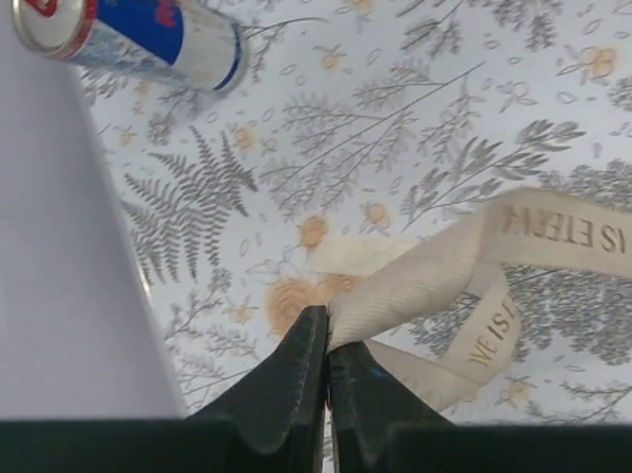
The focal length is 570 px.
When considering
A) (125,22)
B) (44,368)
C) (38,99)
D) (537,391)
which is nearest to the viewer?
(125,22)

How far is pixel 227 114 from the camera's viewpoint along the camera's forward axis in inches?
15.43

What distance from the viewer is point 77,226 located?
17.97 inches

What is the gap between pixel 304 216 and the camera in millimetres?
370

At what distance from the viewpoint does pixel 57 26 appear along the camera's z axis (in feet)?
0.90

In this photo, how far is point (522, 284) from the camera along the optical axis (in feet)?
1.02

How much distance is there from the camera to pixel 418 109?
330mm

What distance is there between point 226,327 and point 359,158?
15.7 centimetres

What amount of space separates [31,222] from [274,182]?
0.19 metres

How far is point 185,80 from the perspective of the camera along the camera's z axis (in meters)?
0.35

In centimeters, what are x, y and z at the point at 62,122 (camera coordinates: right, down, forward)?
(-20.9, -9.4, 47.5)

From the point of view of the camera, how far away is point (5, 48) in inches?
17.78

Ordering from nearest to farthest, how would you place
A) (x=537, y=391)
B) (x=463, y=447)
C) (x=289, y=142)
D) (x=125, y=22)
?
(x=463, y=447)
(x=125, y=22)
(x=537, y=391)
(x=289, y=142)

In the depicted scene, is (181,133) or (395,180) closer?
(395,180)

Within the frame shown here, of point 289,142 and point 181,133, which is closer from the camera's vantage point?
point 289,142

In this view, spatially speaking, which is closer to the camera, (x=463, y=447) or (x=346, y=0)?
(x=463, y=447)

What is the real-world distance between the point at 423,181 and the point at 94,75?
276 mm

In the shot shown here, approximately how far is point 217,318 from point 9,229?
0.16 meters

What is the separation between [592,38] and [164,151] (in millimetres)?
288

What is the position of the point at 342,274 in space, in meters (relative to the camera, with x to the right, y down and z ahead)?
(0.017, 0.024, 0.361)

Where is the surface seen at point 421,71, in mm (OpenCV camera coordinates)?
(61, -95, 328)

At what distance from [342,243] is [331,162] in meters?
0.05

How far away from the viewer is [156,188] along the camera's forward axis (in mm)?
427
